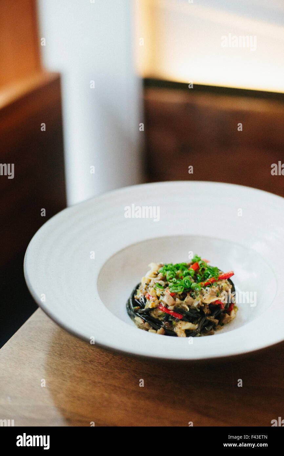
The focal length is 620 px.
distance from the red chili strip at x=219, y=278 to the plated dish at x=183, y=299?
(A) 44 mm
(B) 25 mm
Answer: A
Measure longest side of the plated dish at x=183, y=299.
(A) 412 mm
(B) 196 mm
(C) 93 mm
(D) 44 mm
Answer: C
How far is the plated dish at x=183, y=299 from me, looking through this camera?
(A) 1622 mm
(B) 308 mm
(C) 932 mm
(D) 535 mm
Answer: D
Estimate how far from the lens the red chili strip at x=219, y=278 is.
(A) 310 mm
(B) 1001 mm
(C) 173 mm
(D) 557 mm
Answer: D
